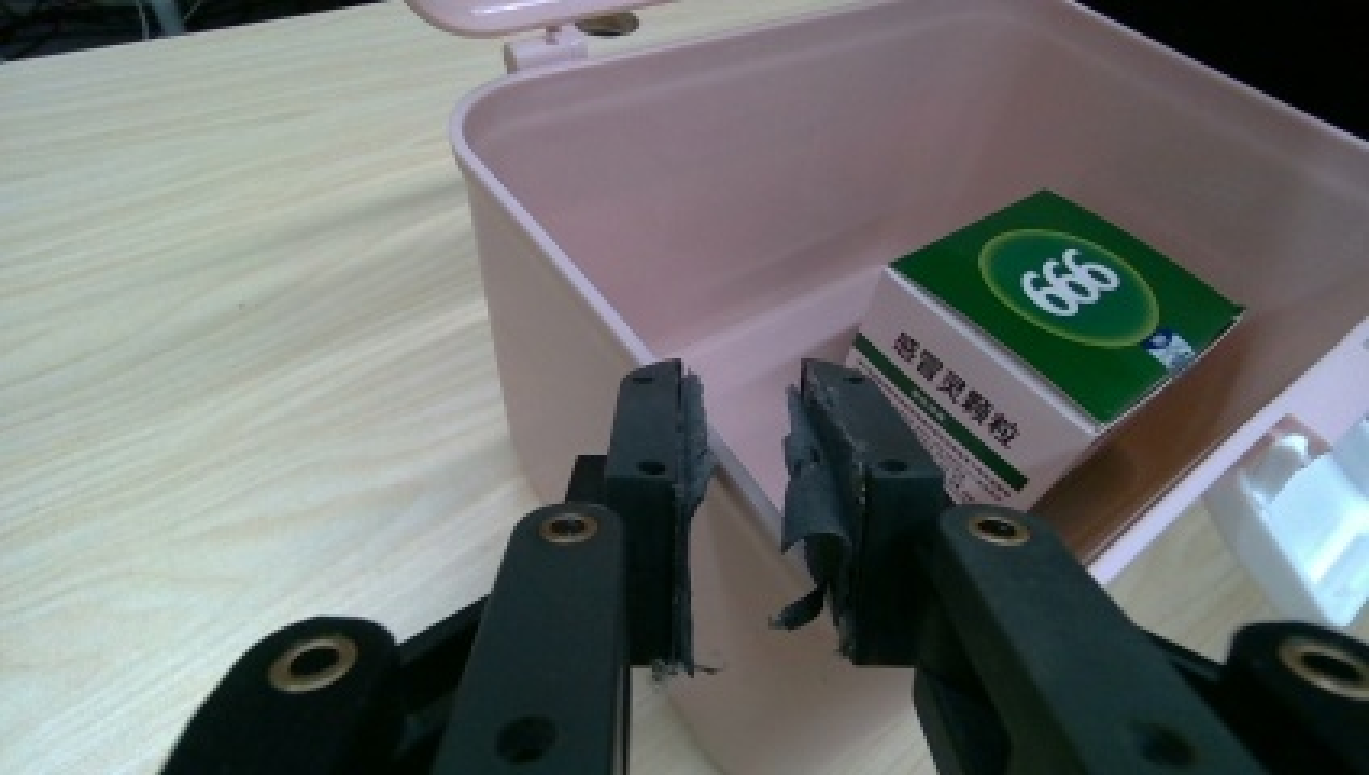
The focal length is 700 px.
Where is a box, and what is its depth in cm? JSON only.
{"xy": [1034, 324], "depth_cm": 19.9}
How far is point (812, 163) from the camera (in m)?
0.252
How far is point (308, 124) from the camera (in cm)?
36.2
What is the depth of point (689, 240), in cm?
24.5
